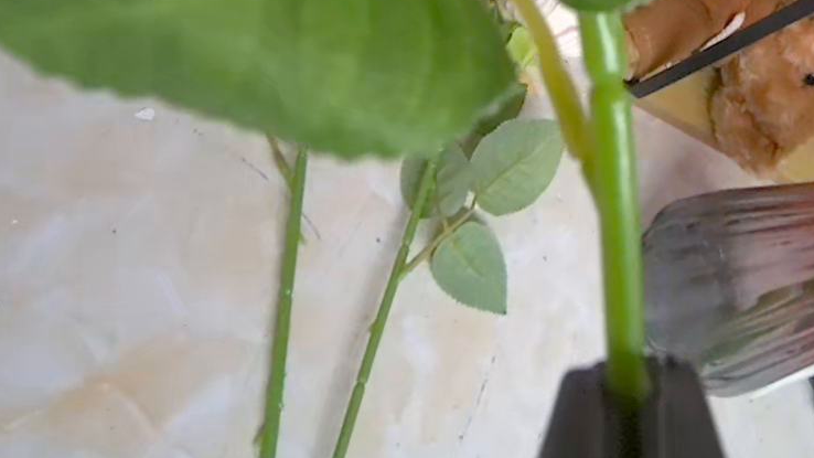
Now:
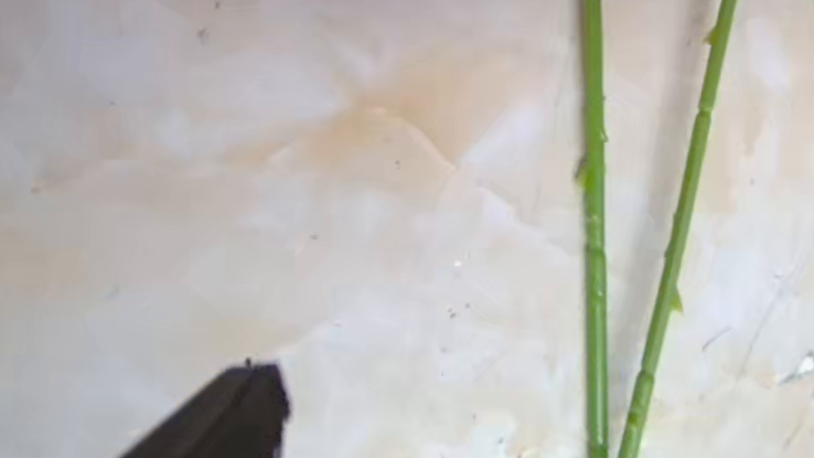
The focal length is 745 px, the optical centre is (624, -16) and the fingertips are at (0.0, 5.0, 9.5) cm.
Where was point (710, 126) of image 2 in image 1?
[364, 398]
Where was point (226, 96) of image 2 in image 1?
out of view
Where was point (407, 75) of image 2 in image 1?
[132, 359]
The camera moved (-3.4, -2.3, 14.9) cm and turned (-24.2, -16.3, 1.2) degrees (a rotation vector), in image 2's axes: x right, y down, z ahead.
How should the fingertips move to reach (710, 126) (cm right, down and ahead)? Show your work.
Match in image 1: (364, 398)
Lens distortion: small
Without the rotation = (364, 398) rotated by (24.2, 16.3, -1.2) degrees = (609, 38)
Shift in x = 609 - 710 = -101 px
Pixels from centre = 609 - 624 = -15 px
Depth = (focal length × move right - pixels from centre × move ahead) / shift = (745 × (-3.4) - (-15) × 14.9) / (-101) = (-2533 - (-223.5)) / (-101) = -2309.5 / (-101) = 22.9 cm
Right of the camera ≈ 2.7 cm
Down from the camera ≈ 4.1 cm
Offset = (right, down, depth) - fingertips = (2.7, 4.1, 22.9) - (0.0, 5.0, 9.5) = (2.7, -0.9, 13.4) cm
Between the fingers? no
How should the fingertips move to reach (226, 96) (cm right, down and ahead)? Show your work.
Match in image 1: out of view, so can't triangulate
Depth ≈ 18.1 cm
Right of the camera = (x - centre x) × depth / focal length = (226 - 624) × 18.1 / 745 = -9.7 cm
Down from the camera = (y - centre y) × depth / focal length = (96 - (-16)) × 18.1 / 745 = 2.7 cm
Offset = (right, down, depth) - fingertips = (-9.7, 2.7, 18.1) - (0.0, 5.0, 9.5) = (-9.7, -2.3, 8.6) cm
Between the fingers? no
